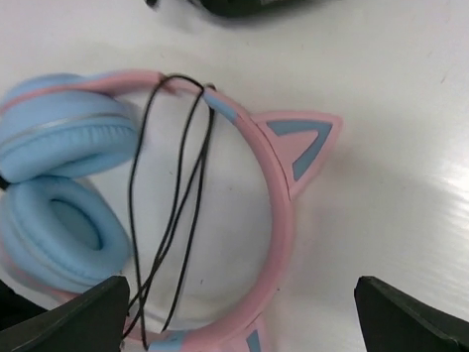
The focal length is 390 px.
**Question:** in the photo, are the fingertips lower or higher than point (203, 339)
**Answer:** Higher

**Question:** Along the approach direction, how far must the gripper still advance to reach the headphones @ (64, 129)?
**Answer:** 11 cm

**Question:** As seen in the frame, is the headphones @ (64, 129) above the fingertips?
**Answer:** Yes

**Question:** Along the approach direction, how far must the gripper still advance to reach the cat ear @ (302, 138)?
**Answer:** 11 cm

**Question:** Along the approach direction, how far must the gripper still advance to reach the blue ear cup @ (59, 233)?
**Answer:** 7 cm

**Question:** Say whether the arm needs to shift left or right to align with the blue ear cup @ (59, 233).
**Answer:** Left

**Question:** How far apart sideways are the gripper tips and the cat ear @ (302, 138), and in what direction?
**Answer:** Right by 4 cm

